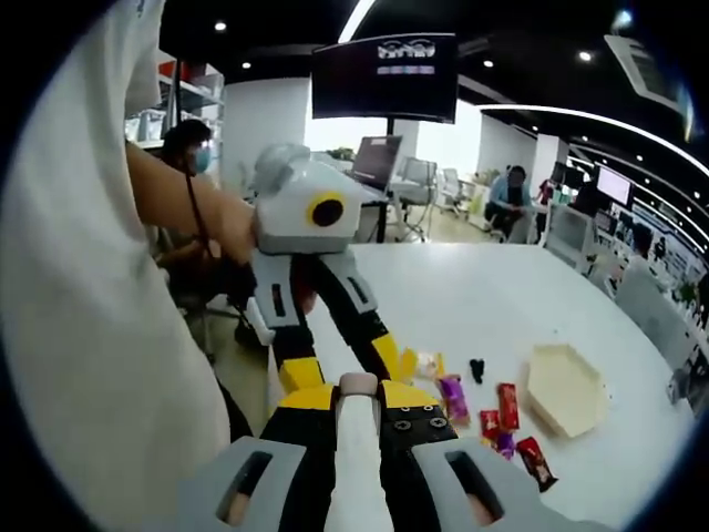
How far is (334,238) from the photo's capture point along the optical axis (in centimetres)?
18.1

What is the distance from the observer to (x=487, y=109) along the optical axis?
12.008ft

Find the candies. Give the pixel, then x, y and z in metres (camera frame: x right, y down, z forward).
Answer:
(509, 407), at (0.216, 0.190, 0.247)

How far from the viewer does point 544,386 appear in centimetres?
27.4

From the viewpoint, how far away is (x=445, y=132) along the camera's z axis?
3866 mm

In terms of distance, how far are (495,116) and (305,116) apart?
4.172m

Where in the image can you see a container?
[565, 388]

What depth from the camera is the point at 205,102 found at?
5.968 feet

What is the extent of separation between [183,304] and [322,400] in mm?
1253

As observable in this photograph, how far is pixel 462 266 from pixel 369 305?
0.550 meters

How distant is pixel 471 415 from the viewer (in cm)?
25.6

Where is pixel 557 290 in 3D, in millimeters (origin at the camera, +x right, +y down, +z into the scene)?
(653, 52, 565)

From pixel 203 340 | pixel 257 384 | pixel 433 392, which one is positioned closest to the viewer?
pixel 433 392

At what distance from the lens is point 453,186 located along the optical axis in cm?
392.4

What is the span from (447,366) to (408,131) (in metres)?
4.580

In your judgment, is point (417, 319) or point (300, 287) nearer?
point (300, 287)

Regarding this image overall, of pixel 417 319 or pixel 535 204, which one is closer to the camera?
pixel 417 319

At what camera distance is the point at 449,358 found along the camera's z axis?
0.351 m

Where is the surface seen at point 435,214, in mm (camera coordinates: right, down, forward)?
(1377, -1079, 3942)
